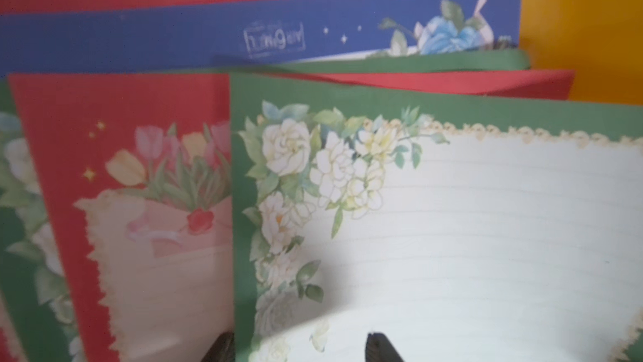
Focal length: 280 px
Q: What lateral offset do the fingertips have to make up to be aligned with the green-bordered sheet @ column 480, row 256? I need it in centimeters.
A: 6.9 cm to the right, more or less.
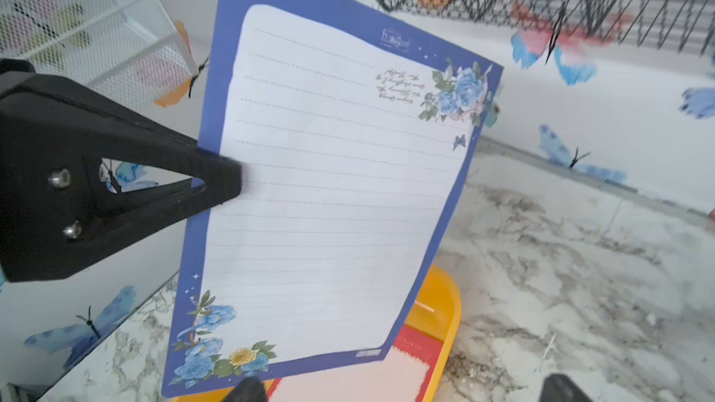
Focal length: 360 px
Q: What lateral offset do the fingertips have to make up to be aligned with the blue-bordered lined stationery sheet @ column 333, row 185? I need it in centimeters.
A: 3.1 cm to the left, more or less.
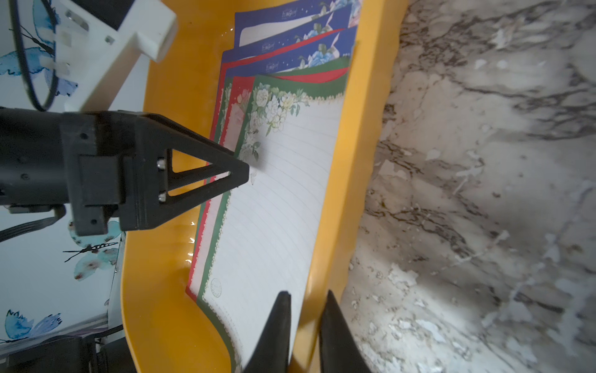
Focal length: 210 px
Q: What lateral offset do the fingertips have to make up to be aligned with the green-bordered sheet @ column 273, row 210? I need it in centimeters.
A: 2.3 cm to the left, more or less.
